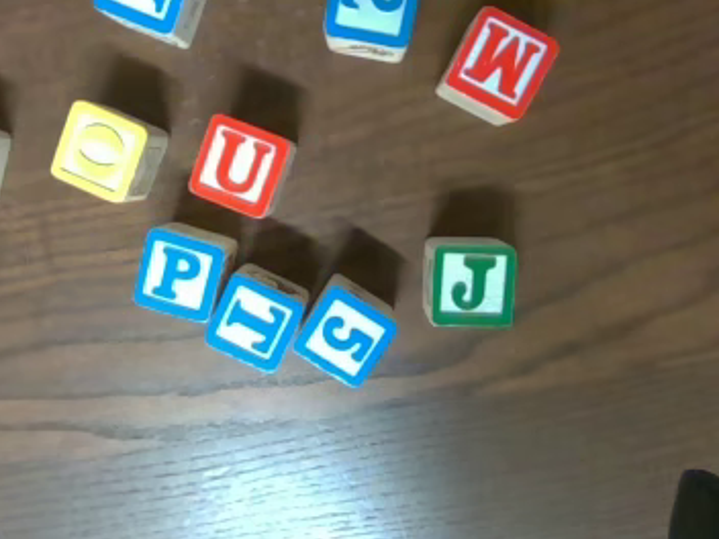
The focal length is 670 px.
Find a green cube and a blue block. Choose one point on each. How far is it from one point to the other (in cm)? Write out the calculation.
Green cube: pixel (470, 264), depth ~ 24.2 cm
Blue block: pixel (348, 333), depth ~ 25.0 cm
Offset across the image ~ 5.1 cm
Depth offset = 25.0 - 24.2 = 0.8 cm
Straight-line distance = sqrt(offset across the image**2 + depth offset**2) = sqrt(5.1**2 + 0.8**2) = 5.2 cm
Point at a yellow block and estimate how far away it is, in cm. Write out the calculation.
Position in the image: (103, 141)
Opposite edges: (94, 193), (120, 114)
Span in pixels = sqrt((120 - 94)**2 + (193 - 114)**2) = 83 px
Physical span ~ 3.1 cm
Depth = focal length * physical span / span in pixels = 670 * 3.1 / 83 = 25.0 cm
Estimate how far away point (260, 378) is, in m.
0.288
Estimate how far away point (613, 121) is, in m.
0.258
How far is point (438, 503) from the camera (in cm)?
29.3
